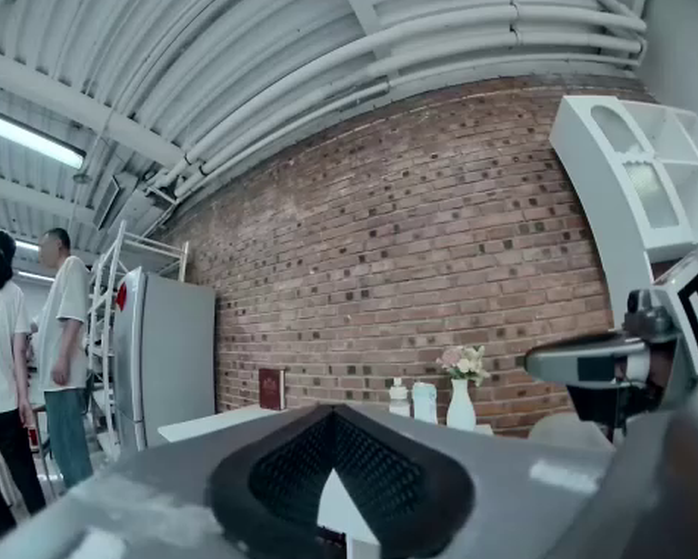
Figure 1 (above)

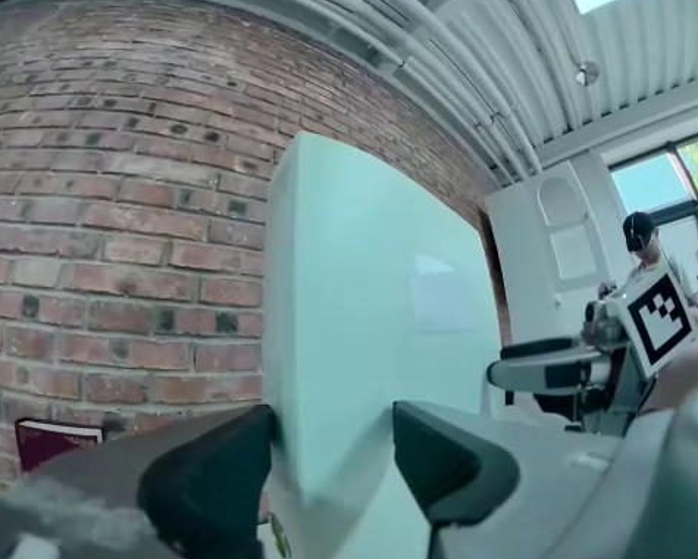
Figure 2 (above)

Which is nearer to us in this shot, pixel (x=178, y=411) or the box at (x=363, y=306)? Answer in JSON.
{"answer": "box at (x=363, y=306)"}

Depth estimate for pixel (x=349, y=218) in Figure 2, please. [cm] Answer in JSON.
{"answer_cm": 10.7}

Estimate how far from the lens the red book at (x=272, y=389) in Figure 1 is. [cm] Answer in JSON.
{"answer_cm": 105.7}

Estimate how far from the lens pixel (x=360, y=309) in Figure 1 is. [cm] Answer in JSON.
{"answer_cm": 101.9}

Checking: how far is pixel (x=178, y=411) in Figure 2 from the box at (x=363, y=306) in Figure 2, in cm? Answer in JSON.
{"answer_cm": 38.0}

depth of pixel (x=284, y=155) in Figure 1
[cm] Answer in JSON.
{"answer_cm": 148.8}

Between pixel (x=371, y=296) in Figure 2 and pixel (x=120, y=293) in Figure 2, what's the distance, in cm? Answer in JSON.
{"answer_cm": 40.2}

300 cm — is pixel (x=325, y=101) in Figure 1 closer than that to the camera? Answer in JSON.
{"answer": true}

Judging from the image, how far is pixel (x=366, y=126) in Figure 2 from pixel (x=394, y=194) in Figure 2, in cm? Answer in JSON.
{"answer_cm": 83.1}

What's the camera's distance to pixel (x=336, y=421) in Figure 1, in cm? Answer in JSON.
{"answer_cm": 9.5}

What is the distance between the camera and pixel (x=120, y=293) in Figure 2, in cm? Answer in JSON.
{"answer_cm": 25.1}

